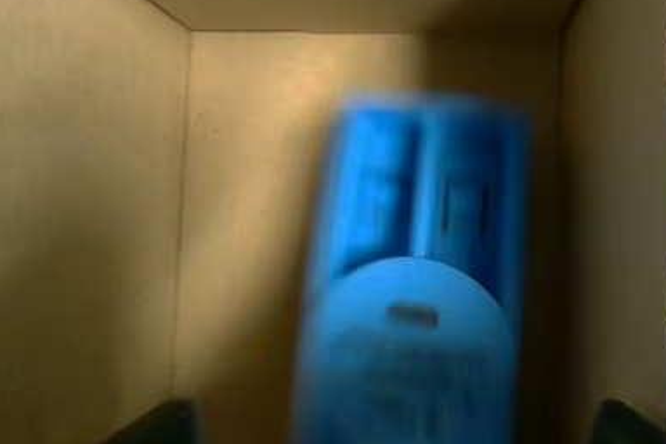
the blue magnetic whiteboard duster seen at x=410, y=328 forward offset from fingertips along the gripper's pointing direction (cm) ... 4.2
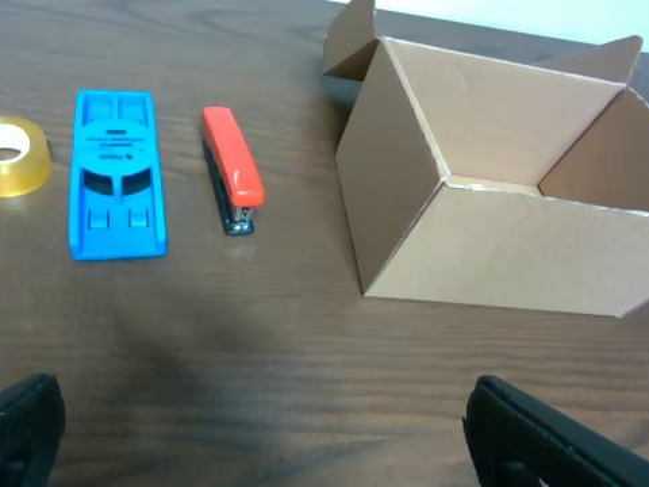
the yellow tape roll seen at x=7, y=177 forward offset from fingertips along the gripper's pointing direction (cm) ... 17.7
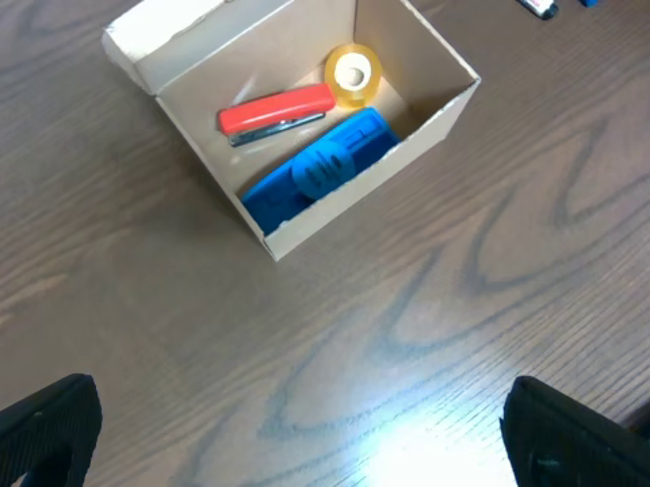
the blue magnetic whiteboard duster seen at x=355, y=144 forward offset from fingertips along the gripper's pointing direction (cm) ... 30.6
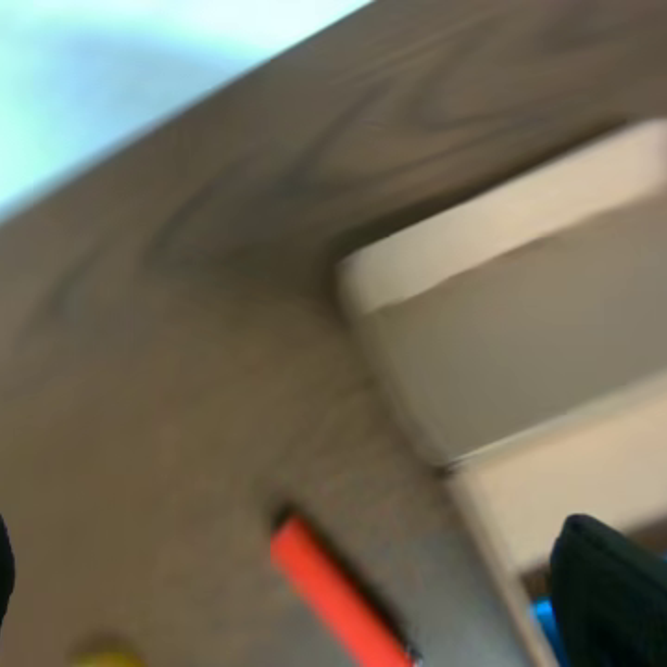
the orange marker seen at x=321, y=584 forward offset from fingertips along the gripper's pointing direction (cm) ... 15.4
